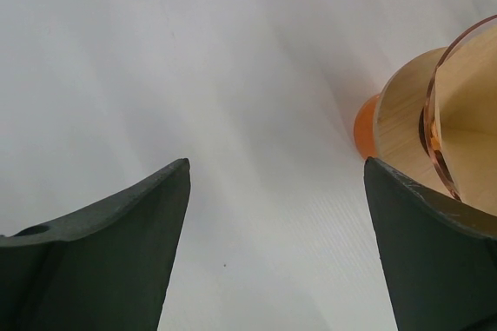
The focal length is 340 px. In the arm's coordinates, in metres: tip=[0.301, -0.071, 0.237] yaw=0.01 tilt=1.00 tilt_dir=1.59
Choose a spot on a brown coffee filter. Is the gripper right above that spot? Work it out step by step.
Brown coffee filter: at (495, 88)
Where the gripper would land: (282, 164)
Gap right in the picture ≈ 0.136 m
Gap up in the picture ≈ 0.048 m
Picture right, in the arm's axes = (cos(yaw), sin(yaw)) = (cos(0.01), sin(0.01)) = (1.000, 0.010)
Picture up, in the arm's axes = (-sin(yaw), cos(yaw)) = (-0.010, 1.000)
Move = gap right · picture right + gap up · picture up = 0.136 · (1.000, 0.010) + 0.048 · (-0.010, 1.000) = (0.136, 0.049) m
Target = tip + move = (0.301, -0.071) + (0.136, 0.049) = (0.437, -0.022) m
Length of the move = √(0.136² + 0.049²) = 0.145 m
Lined up (within 0.02 m)? 0.145 ≥ 0.02, so no
